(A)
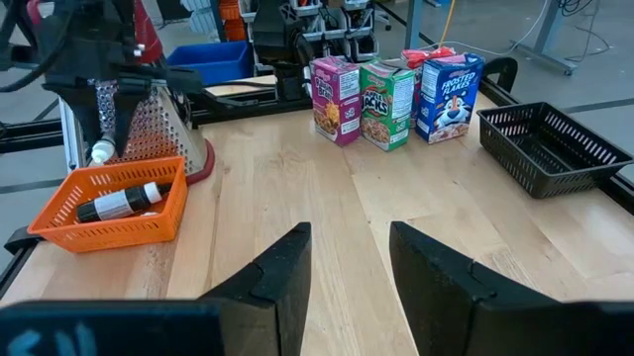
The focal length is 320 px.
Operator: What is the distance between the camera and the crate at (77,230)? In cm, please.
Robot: 34.9 cm
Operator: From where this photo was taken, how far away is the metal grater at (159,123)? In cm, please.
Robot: 42.6 cm
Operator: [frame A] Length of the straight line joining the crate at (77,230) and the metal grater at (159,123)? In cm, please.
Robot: 16.1 cm
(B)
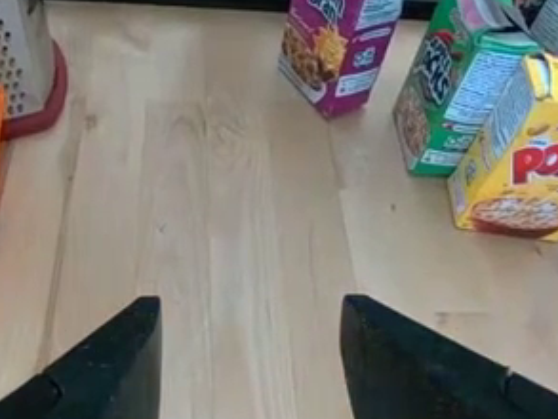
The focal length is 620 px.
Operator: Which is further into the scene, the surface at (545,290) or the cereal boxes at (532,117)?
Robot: the surface at (545,290)
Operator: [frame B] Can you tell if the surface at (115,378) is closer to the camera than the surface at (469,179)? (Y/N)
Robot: Y
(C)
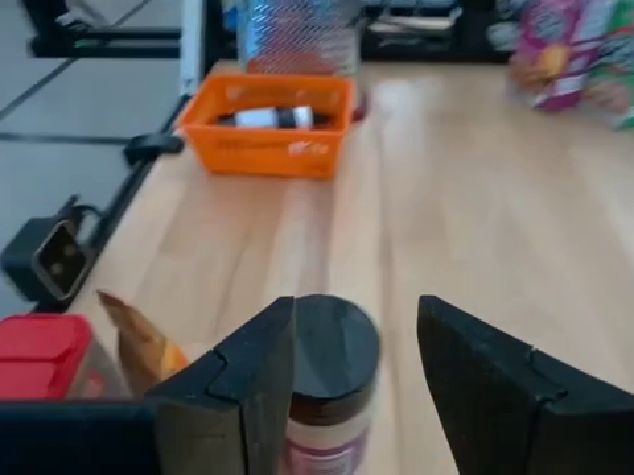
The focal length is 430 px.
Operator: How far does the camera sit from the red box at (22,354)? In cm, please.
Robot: 18.5 cm
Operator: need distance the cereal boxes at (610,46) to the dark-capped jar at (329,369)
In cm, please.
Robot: 49.3 cm
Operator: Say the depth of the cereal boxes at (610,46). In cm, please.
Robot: 44.6 cm
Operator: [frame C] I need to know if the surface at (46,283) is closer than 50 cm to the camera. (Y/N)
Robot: Y
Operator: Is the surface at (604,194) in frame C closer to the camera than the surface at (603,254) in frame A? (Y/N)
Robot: N
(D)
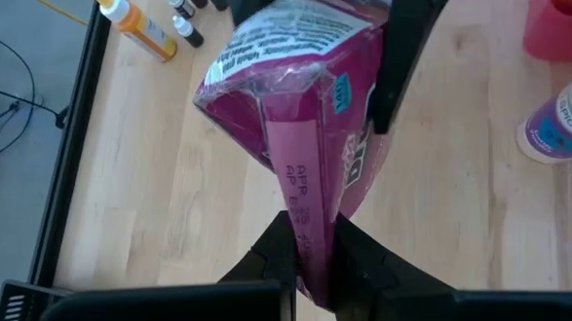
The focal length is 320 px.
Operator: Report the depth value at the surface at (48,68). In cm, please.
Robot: 176.7 cm
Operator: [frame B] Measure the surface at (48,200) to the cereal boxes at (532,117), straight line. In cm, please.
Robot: 30.0 cm
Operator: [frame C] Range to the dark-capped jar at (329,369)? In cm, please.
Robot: 14.6 cm
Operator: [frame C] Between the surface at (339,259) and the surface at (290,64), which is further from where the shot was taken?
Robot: the surface at (290,64)
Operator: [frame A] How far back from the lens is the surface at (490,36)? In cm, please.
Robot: 318.8 cm
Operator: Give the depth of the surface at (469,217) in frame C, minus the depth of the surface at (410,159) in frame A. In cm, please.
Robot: -11.0 cm
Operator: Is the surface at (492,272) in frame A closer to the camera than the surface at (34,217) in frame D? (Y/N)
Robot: Y
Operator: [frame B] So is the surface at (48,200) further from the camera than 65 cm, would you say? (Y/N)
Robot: N
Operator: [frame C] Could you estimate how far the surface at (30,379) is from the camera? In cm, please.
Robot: 17.8 cm
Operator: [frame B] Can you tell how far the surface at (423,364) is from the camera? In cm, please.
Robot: 7.9 cm
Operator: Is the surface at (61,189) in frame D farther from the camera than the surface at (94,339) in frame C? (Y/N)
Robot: Y
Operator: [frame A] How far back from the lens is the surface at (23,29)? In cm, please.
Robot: 45.4 cm
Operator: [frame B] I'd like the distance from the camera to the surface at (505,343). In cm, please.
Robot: 39.7 cm
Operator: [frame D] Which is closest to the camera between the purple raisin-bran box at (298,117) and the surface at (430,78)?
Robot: the purple raisin-bran box at (298,117)
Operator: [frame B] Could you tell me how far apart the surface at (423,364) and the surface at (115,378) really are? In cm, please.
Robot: 3.8 cm
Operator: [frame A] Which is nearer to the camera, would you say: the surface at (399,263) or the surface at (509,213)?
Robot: the surface at (399,263)
